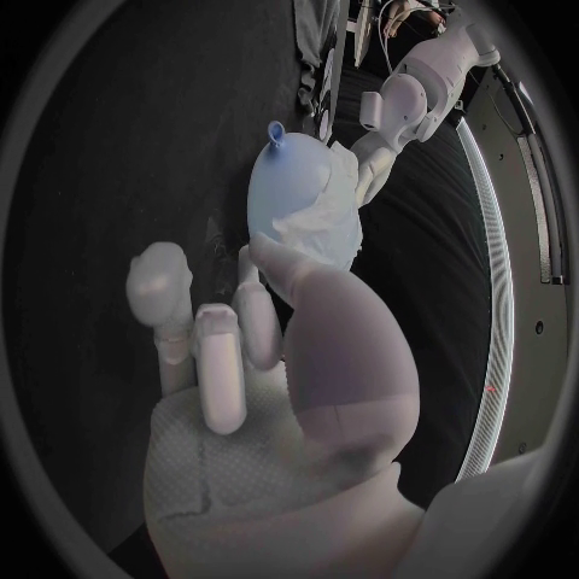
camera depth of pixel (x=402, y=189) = 34.3 inches
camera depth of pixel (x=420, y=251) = 31.6 inches
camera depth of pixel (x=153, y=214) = 4.0 inches
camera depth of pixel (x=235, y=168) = 6.7 inches
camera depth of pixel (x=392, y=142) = 7.8 inches
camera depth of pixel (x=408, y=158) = 36.6 inches
